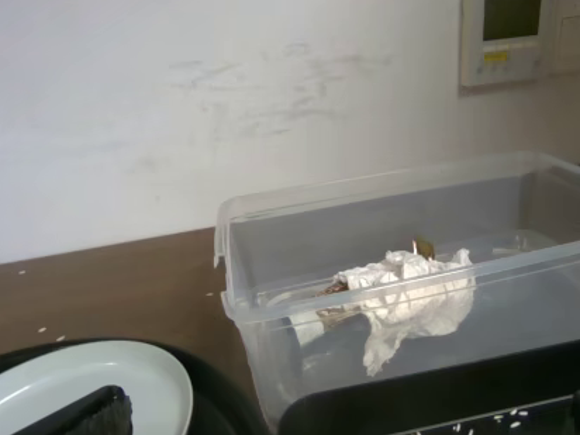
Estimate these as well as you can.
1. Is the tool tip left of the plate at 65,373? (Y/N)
N
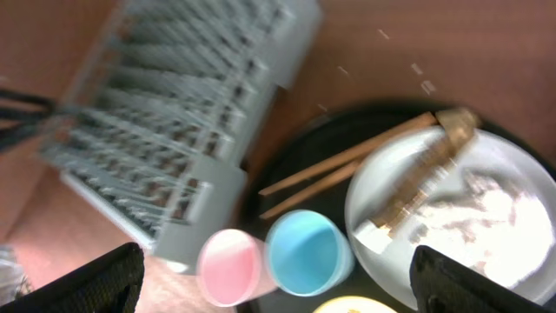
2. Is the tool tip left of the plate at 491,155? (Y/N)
Y
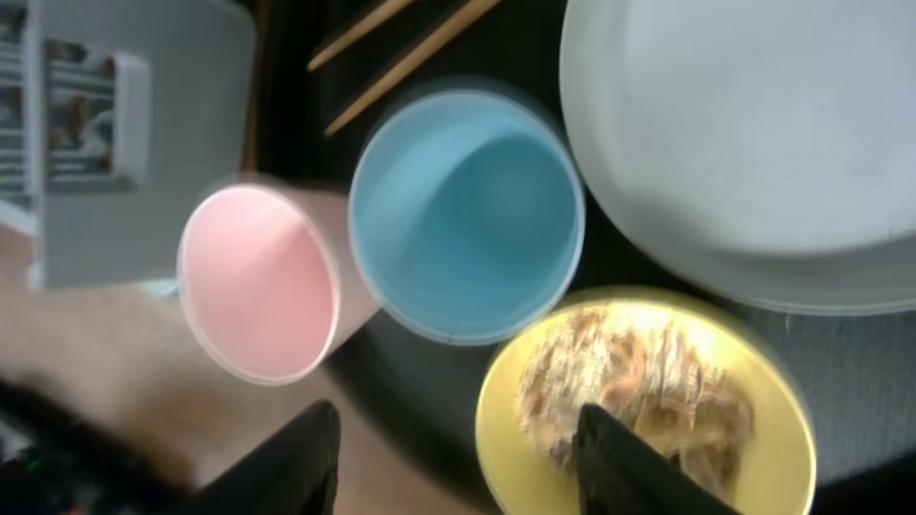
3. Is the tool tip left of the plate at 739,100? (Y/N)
Y
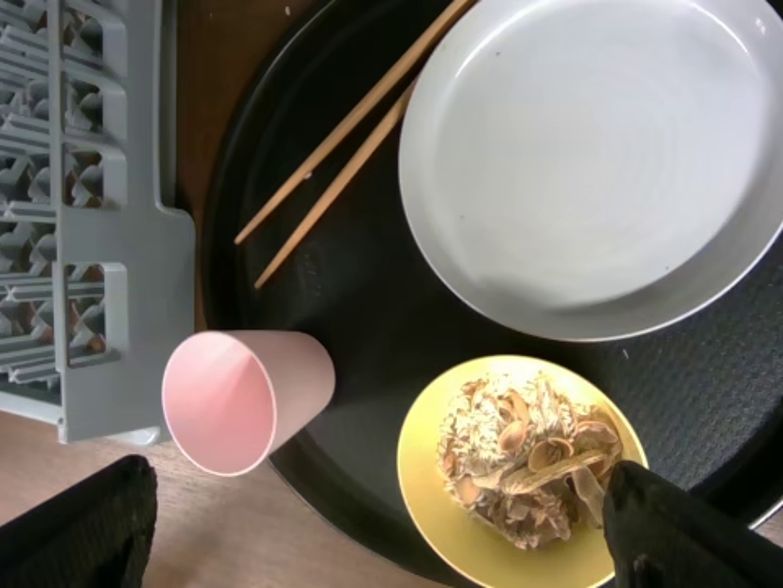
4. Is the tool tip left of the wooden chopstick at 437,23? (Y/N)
Y
